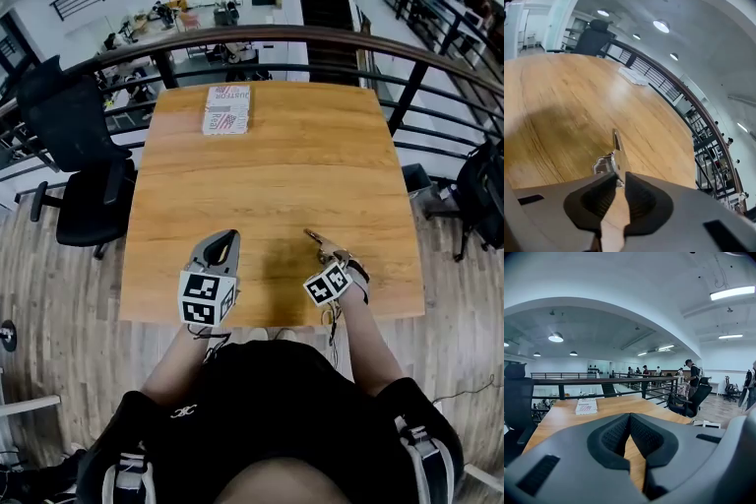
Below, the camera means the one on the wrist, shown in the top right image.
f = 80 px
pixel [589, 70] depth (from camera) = 0.36 m.
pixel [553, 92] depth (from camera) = 0.17 m.
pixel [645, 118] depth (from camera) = 0.35 m.
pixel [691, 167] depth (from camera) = 0.36 m.
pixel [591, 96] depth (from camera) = 0.25 m.
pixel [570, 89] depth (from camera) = 0.21 m.
